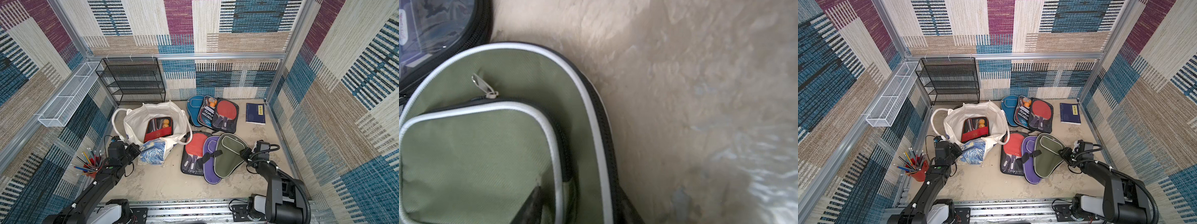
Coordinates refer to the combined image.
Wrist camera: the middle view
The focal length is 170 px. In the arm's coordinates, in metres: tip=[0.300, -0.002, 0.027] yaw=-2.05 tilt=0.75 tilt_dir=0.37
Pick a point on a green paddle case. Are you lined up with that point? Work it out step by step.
Green paddle case: at (475, 157)
Spot straight below the gripper: (579, 199)
Offset right in the image ≈ -0.058 m
Offset up in the image ≈ 0.018 m
Image right, in the arm's axes = (cos(yaw), sin(yaw)) = (cos(-2.05), sin(-2.05)) = (-0.461, -0.887)
Image up, in the arm's axes = (-sin(yaw), cos(yaw)) = (0.887, -0.461)
Move = offset right × image right + offset up × image up = -0.058 × (-0.461, -0.887) + 0.018 × (0.887, -0.461) = (0.043, 0.043) m
Target = tip + move = (0.300, -0.002) + (0.043, 0.043) = (0.343, 0.041) m
Length of the move = √(0.043² + 0.043²) = 0.061 m
Lined up (within 0.02 m)? 0.061 ≥ 0.02, so no
